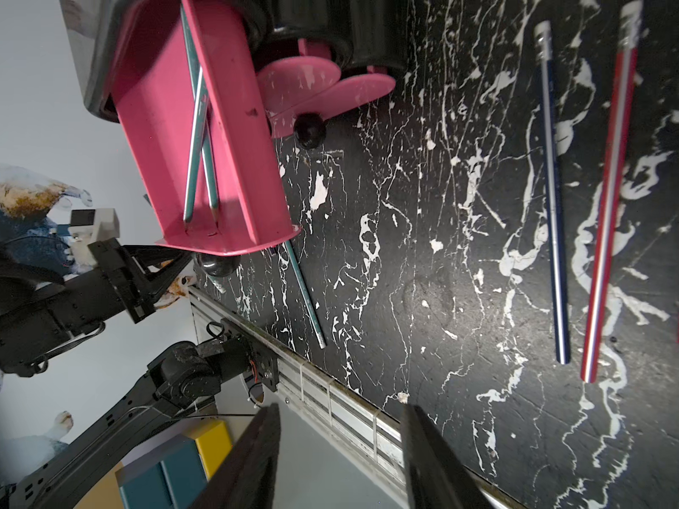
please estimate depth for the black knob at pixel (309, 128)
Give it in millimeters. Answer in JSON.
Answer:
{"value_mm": 258}
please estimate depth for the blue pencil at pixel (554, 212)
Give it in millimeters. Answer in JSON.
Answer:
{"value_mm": 169}
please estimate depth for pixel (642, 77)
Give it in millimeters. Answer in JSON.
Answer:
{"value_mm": 140}
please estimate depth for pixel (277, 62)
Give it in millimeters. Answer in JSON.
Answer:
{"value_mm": 157}
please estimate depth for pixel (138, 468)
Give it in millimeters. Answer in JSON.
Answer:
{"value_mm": 615}
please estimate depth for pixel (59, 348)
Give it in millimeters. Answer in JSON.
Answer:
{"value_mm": 309}
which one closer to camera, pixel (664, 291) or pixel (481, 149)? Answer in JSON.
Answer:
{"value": "pixel (664, 291)"}
